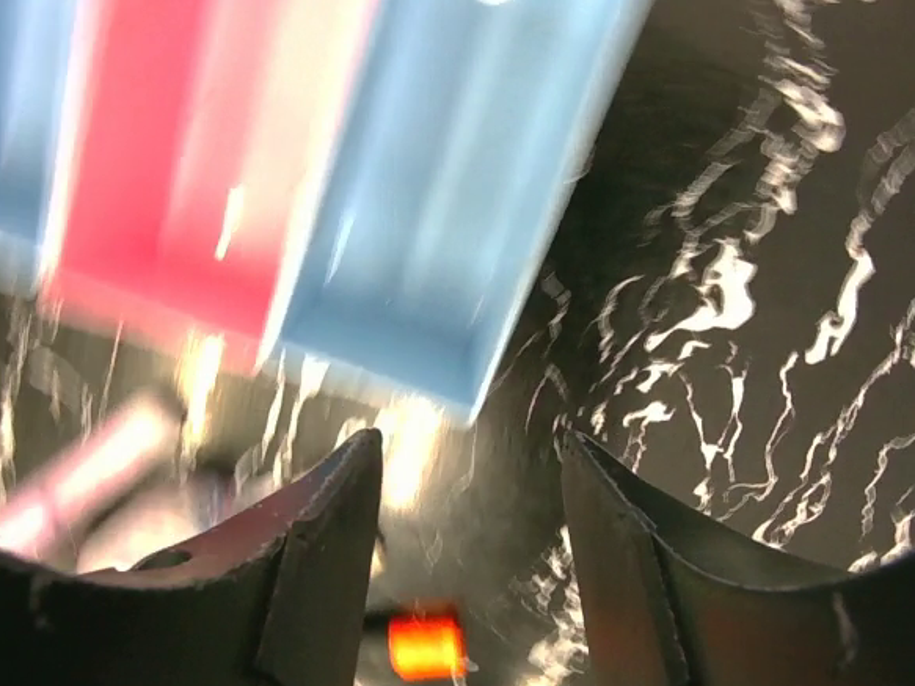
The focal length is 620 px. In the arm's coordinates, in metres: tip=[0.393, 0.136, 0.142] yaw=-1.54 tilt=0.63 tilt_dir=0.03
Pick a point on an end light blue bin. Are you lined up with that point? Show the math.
End light blue bin: at (488, 83)
Where the gripper would land if lowered vertically: (472, 369)
Offset right in the image ~ 0.007 m
Offset up in the image ~ 0.106 m
Image right, in the arm's axes = (cos(yaw), sin(yaw)) = (cos(-1.54), sin(-1.54)) = (0.031, -1.000)
Image up, in the arm's axes = (-sin(yaw), cos(yaw)) = (1.000, 0.031)
Move = offset right * image right + offset up * image up = 0.007 * (0.031, -1.000) + 0.106 * (1.000, 0.031) = (0.106, -0.004) m
Goal = tip + move = (0.393, 0.136) + (0.106, -0.004) = (0.499, 0.132) m
Length of the move = sqrt(0.106**2 + (-0.004)**2) = 0.106 m
Lined up (within 0.02 m)? 0.106 >= 0.02, so no
